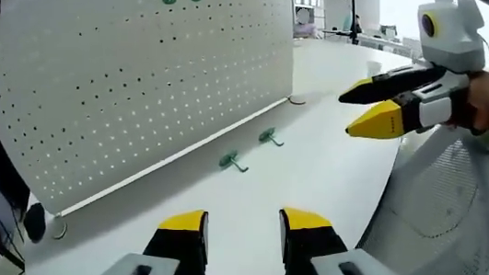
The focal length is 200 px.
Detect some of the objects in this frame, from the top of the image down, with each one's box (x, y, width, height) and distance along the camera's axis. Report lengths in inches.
- white cup: [367, 61, 15, 16]; 26.6 in
- green hook: [259, 127, 26, 20]; 16.3 in
- green hook: [219, 151, 30, 22]; 14.1 in

